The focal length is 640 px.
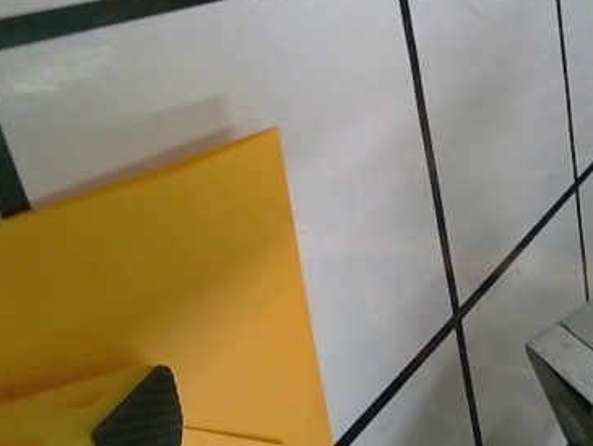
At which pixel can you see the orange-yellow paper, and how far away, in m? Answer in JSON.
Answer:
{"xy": [104, 274], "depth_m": 0.100}

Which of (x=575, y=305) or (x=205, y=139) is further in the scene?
(x=575, y=305)

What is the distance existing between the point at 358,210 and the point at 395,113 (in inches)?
1.04

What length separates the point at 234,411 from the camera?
0.12m

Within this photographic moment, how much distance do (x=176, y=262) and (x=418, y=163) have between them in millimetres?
75

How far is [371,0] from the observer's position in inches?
5.54

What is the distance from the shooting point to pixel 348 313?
145 mm

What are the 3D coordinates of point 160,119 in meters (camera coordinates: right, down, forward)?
(-0.022, -0.017, 0.105)

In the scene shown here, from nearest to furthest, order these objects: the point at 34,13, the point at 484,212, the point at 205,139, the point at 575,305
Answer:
the point at 34,13 < the point at 205,139 < the point at 484,212 < the point at 575,305

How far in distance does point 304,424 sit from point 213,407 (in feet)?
0.09

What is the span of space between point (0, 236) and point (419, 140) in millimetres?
102

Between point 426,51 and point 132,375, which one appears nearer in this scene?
point 132,375

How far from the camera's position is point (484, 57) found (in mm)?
182

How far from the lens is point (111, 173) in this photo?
10.0 centimetres

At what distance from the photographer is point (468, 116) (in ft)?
0.58

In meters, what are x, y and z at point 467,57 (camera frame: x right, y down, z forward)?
(0.048, -0.046, 0.174)

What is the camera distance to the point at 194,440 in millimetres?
116

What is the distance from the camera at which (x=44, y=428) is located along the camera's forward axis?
0.257 ft
